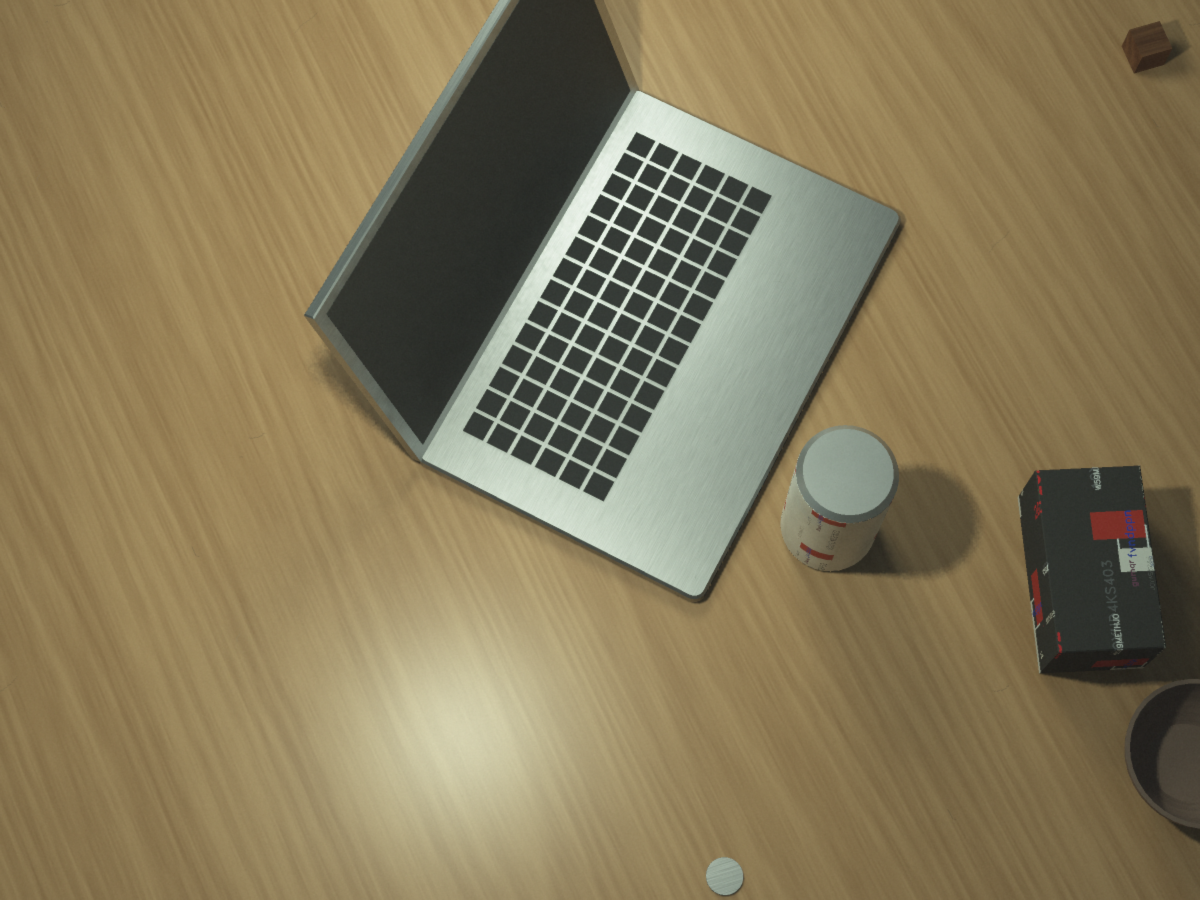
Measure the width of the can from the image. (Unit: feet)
about 0.2 feet
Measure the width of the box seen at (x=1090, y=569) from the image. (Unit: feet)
about 0.3 feet
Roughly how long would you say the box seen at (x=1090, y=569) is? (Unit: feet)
about 0.4 feet
